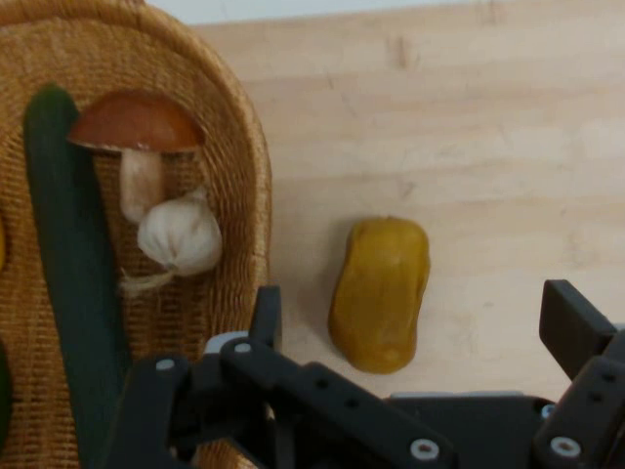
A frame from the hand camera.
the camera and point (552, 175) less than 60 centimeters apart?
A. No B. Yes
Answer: B
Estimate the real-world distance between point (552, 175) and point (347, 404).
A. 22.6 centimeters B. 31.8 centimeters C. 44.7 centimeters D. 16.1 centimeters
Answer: B
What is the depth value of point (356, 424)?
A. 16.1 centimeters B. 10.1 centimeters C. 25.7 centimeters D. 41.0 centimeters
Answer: B
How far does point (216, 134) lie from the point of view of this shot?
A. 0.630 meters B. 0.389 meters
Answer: B
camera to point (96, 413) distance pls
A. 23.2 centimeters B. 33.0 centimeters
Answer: B
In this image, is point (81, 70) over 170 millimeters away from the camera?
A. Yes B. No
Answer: A
